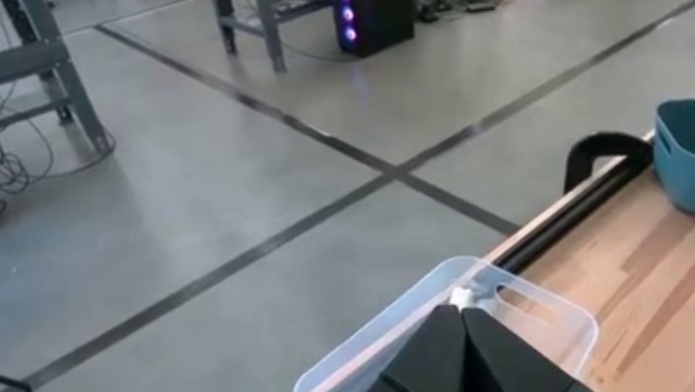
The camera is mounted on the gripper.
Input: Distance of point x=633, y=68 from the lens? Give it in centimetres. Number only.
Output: 302.2
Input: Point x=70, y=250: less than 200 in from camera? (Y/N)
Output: Y
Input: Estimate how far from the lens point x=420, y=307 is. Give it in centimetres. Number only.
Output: 46.9
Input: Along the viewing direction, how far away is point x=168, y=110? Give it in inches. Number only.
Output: 132.6
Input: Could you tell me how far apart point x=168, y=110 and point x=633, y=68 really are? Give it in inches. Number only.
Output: 103.0
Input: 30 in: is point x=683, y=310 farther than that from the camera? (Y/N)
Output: N
